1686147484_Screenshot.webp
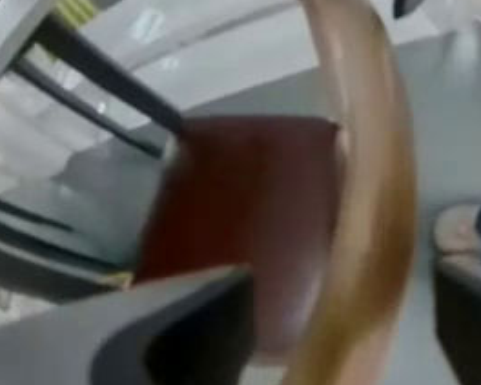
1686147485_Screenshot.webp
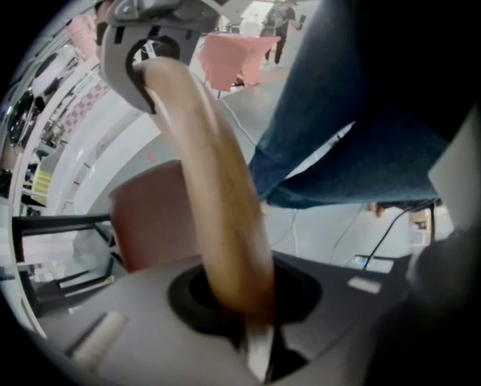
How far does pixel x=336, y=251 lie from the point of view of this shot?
69.6 cm.
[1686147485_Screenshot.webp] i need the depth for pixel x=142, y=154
70.7 cm.
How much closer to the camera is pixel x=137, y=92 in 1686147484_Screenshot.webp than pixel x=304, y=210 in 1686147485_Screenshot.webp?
26.2 cm.
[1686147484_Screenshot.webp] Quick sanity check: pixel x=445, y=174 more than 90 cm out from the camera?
No.
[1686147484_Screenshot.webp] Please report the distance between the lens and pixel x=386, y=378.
59.0 cm.
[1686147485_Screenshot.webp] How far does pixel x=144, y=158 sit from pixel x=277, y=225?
110.2 cm.
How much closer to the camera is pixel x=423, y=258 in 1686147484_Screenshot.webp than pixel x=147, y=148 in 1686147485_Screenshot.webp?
10.0 cm.
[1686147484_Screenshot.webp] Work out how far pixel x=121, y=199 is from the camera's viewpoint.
121.3 cm.
